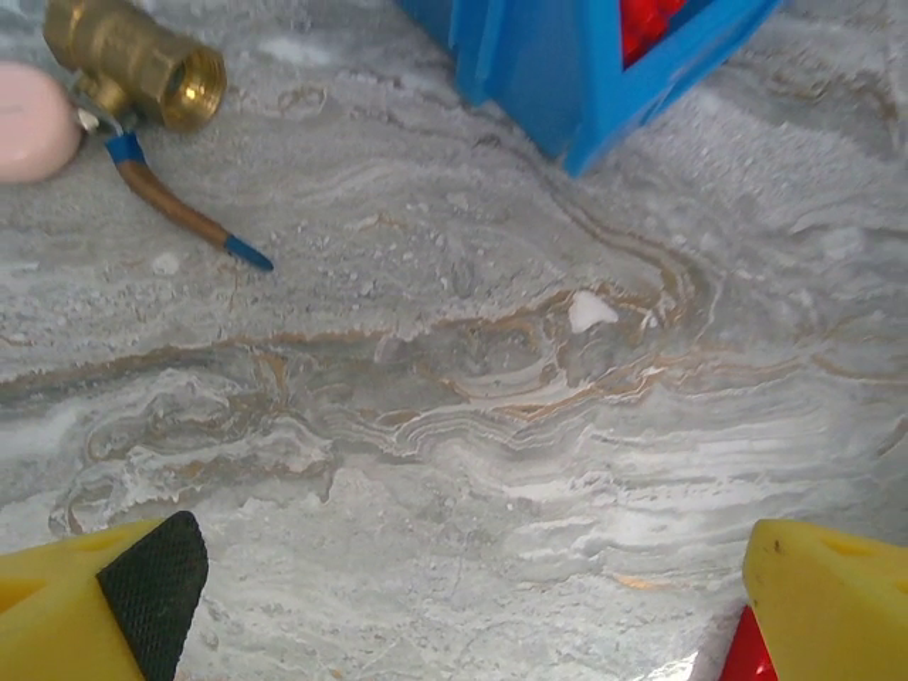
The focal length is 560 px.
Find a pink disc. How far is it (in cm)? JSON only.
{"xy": [29, 121], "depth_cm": 21.5}
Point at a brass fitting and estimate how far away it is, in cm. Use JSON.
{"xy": [142, 64], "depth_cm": 21.0}
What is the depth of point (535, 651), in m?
0.213
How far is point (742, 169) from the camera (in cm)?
26.7
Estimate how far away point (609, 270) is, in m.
0.249
